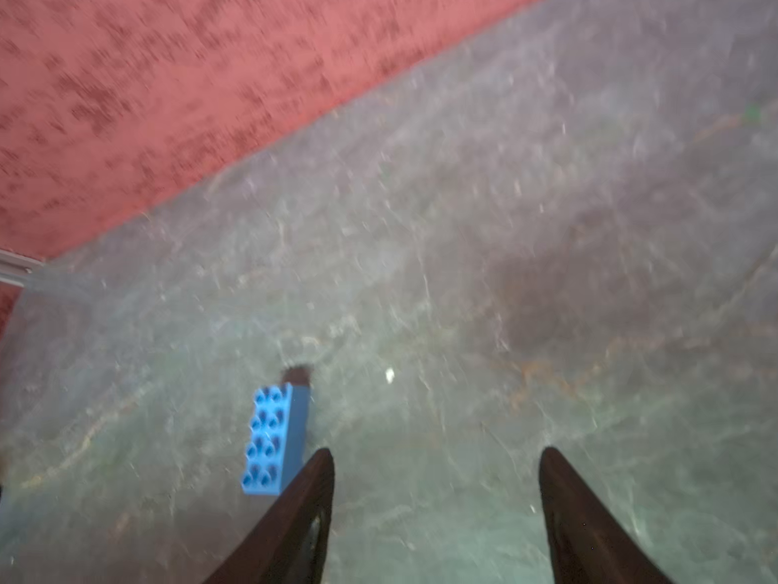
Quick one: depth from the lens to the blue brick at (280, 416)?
23.4 centimeters
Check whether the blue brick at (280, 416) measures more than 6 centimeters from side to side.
No
